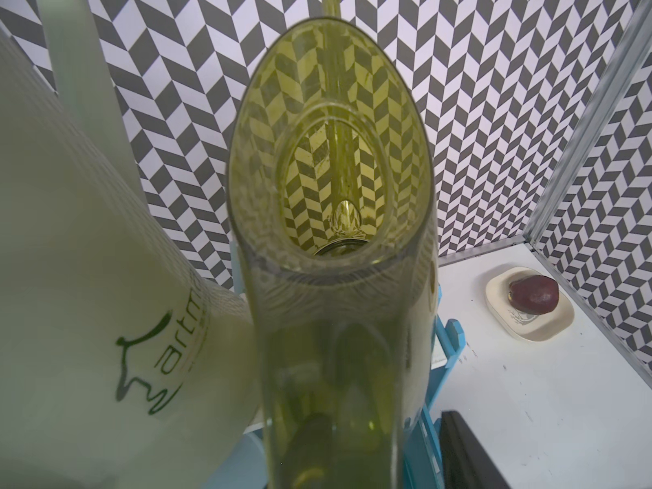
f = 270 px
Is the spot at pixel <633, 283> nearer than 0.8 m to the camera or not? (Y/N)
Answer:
Y
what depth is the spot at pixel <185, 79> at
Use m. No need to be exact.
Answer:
0.32
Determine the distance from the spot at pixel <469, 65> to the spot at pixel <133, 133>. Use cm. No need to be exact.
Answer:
43
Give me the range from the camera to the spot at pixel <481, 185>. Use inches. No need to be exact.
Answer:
20
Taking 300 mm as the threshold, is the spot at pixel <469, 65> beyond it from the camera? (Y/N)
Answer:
Y
